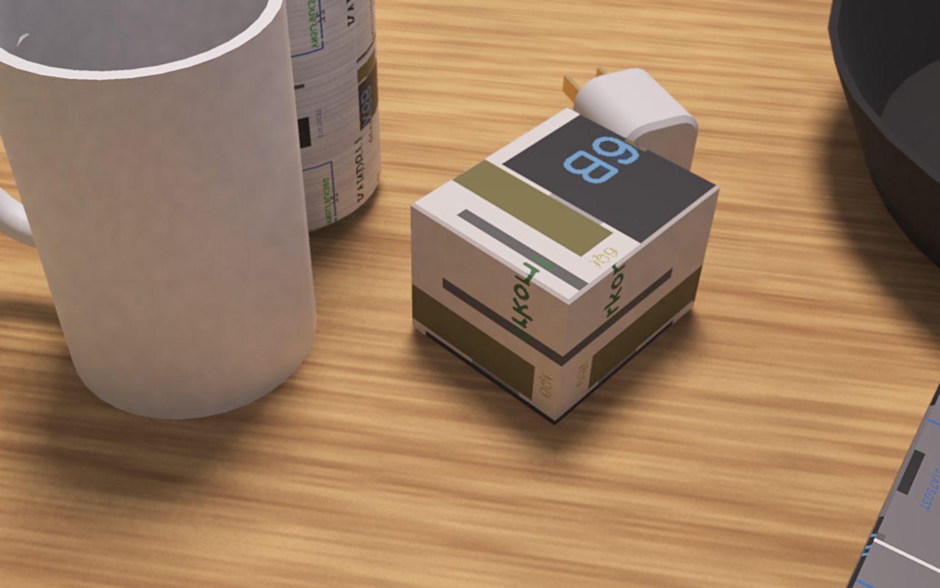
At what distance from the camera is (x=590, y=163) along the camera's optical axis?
0.303 m

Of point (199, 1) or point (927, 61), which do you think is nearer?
point (199, 1)

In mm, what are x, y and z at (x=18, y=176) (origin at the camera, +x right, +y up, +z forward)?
(-103, 27, 253)

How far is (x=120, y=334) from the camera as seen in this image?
273mm

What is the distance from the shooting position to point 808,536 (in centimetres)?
27.1

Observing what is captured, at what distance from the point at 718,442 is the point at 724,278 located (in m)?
0.066

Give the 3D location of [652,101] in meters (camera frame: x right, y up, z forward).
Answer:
(0.056, 0.059, 0.341)

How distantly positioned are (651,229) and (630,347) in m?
0.039

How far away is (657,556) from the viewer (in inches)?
10.45

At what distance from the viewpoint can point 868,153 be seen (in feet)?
1.158

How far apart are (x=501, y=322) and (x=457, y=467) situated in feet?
0.128

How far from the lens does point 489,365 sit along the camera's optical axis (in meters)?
0.301

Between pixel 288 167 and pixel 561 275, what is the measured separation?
2.81 inches

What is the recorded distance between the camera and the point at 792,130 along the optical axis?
1.306 feet

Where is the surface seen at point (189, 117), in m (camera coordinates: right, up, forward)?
(-0.059, 0.037, 0.233)

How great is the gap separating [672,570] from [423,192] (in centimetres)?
15.7

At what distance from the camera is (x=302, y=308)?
30.0 cm

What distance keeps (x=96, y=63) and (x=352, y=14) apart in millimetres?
70

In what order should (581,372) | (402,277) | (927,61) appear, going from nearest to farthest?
(581,372), (402,277), (927,61)

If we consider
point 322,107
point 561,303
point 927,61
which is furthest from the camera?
point 927,61

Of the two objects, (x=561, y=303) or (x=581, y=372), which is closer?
(x=561, y=303)

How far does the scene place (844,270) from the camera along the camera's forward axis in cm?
34.3

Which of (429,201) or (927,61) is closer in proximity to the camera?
(429,201)
